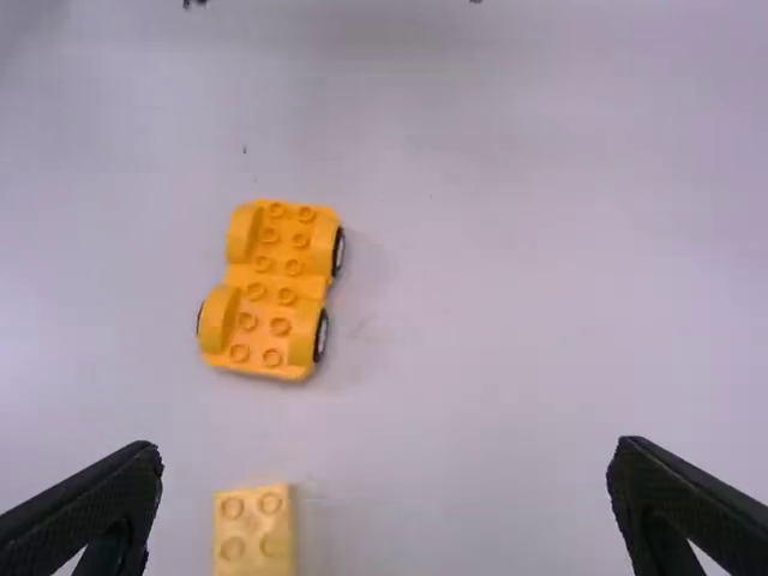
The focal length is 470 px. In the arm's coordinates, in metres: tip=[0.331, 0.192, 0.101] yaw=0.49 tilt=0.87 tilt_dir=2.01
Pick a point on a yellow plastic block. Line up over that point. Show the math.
Yellow plastic block: at (255, 540)
Going straight down, the gripper lands at: (370, 484)
Error right in the picture ≈ -0.048 m
Error up in the picture ≈ -0.023 m
Picture right, in the arm's axes = (cos(yaw), sin(yaw)) = (cos(0.49), sin(0.49)) = (0.882, 0.471)
Picture up, in the arm's axes = (-sin(yaw), cos(yaw)) = (-0.471, 0.882)
Move = error right × picture right + error up × picture up = -0.048 × (0.882, 0.471) + (-0.023) × (-0.471, 0.882) = (-0.032, -0.043) m
New position = tip + move = (0.331, 0.192) + (-0.032, -0.043) = (0.299, 0.149) m
Length of the move = √((-0.032)² + (-0.043)²) = 0.054 m
Lined up already (within 0.02 m)? 0.054 ≥ 0.02, so no
